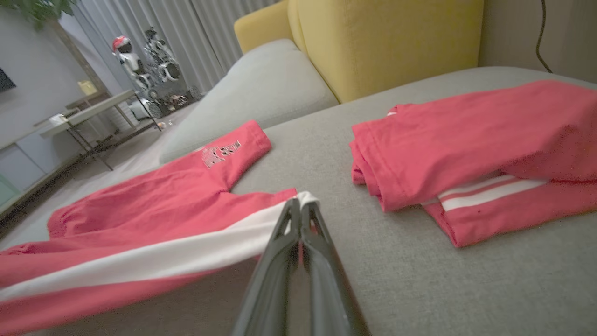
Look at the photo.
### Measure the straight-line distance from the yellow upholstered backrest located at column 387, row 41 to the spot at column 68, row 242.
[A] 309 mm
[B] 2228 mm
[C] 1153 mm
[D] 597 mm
[D]

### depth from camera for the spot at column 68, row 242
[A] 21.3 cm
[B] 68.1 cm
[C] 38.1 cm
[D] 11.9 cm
[A]

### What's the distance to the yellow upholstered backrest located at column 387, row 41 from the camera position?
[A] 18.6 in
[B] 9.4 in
[A]

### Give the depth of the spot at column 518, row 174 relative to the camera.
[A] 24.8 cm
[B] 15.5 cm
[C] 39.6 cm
[B]

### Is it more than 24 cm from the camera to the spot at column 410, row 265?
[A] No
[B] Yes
[A]

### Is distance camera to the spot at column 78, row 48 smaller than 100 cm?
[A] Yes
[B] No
[B]

